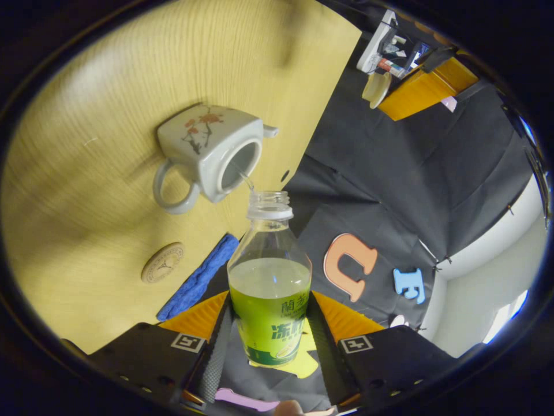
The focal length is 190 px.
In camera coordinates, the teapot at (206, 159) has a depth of 82 mm.
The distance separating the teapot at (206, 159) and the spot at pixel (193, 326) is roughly 101 mm.
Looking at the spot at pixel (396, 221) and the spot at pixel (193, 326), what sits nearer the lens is the spot at pixel (193, 326).
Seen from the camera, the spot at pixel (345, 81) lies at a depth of 731 mm.
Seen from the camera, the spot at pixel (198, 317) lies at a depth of 84 mm.
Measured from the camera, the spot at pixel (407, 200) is 864 mm away.
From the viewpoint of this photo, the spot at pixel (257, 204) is 112 mm away.
